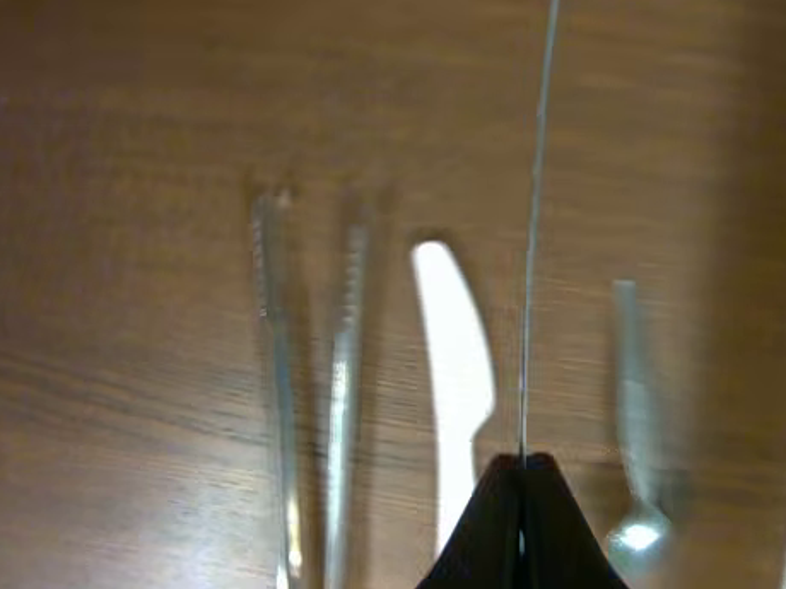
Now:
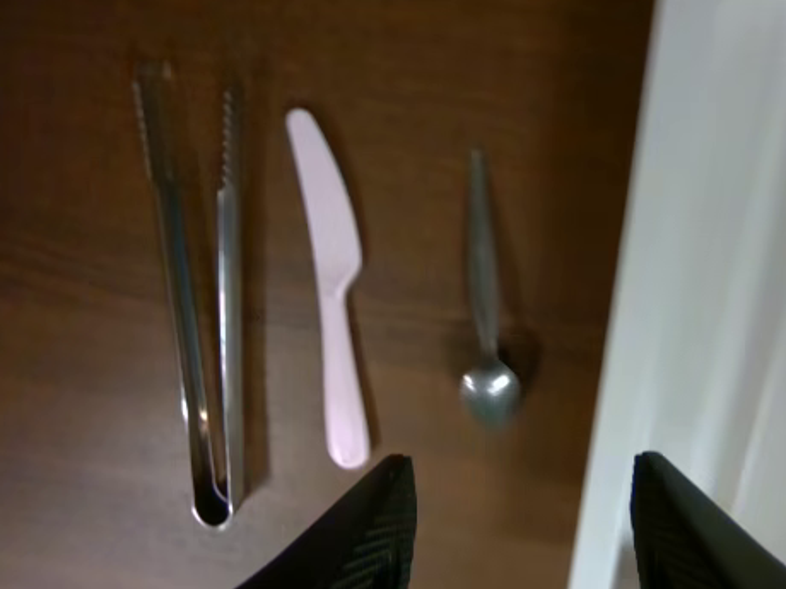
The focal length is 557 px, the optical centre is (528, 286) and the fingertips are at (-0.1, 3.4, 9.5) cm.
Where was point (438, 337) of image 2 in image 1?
[576, 478]
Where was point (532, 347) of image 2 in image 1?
[684, 488]
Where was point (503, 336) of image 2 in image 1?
[657, 480]
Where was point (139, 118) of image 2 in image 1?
[256, 253]
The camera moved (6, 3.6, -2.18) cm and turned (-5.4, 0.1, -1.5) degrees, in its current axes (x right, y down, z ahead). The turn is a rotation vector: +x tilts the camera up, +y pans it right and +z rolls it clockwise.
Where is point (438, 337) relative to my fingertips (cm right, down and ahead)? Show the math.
Match in image 1: (576, 478)
Lens distortion: small
With the camera's turn undone = (576, 478) rotated by (5.4, -0.1, 1.5) degrees = (569, 422)
Shift in x = 569 - 438 = 131 px
Pixels from centre = 569 - 528 = 41 px
Depth = (focal length * move right - pixels from centre * move ahead) / shift = (557 * 6 - 41 * (-2.18)) / 131 = (3342 - (-89.38)) / 131 = 3431.38 / 131 = 26.2 cm
Right of the camera = (x - centre x) * depth / focal length = (438 - 528) * 26.2 / 557 = -4.2 cm
Down from the camera = (y - centre y) * depth / focal length = (337 - 286) * 26.2 / 557 = 2.4 cm
From the fingertips = (right, down, depth) - fingertips = (-4.2, 2.4, 26.2) - (-0.1, 3.4, 9.5) = (-4.1, -1.0, 16.7) cm
Between the fingers? no
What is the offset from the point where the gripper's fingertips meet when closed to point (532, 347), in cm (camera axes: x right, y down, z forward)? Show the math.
Match in image 1: (684, 488)
Lens distortion: small
With the camera's turn undone = (684, 488) rotated by (5.4, -0.1, 1.5) degrees = (674, 434)
Shift in x = 674 - 532 = 142 px
Pixels from centre = 674 - 528 = 146 px
Depth = (focal length * move right - pixels from centre * move ahead) / shift = (557 * 6 - 146 * (-2.18)) / 142 = (3342 - (-318.28)) / 142 = 3660.28 / 142 = 25.8 cm
Right of the camera = (x - centre x) * depth / focal length = (532 - 528) * 25.8 / 557 = 0.2 cm
Down from the camera = (y - centre y) * depth / focal length = (347 - 286) * 25.8 / 557 = 2.8 cm
From the fingertips = (right, down, depth) - fingertips = (0.2, 2.8, 25.8) - (-0.1, 3.4, 9.5) = (0.3, -0.6, 16.3) cm
Between the fingers? no
